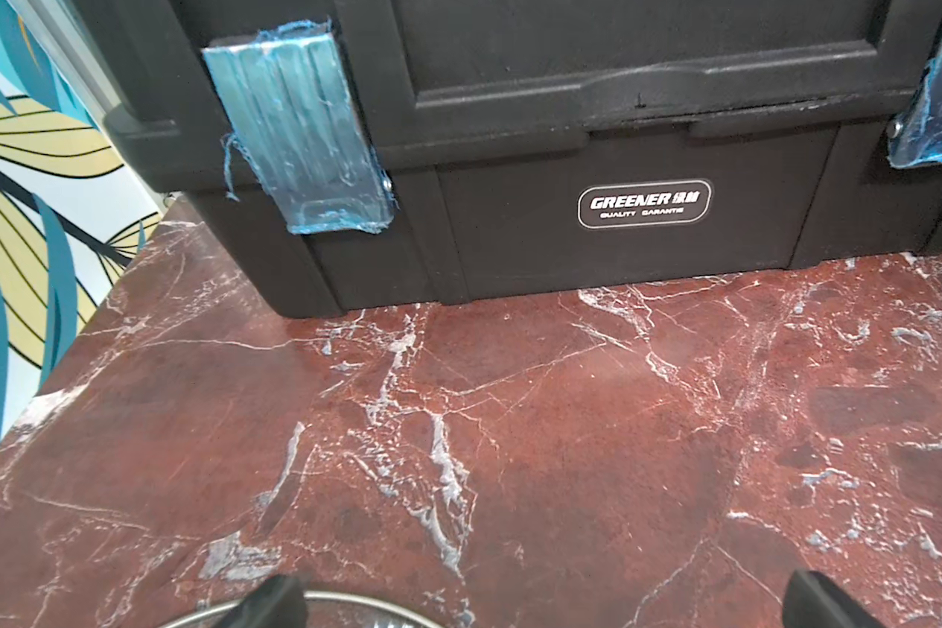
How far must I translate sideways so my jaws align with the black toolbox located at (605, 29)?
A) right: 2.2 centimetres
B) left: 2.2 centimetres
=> A)
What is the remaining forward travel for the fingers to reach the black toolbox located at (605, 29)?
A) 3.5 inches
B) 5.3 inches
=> B)
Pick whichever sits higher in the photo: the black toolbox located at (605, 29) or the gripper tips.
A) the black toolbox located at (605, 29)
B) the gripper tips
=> A)
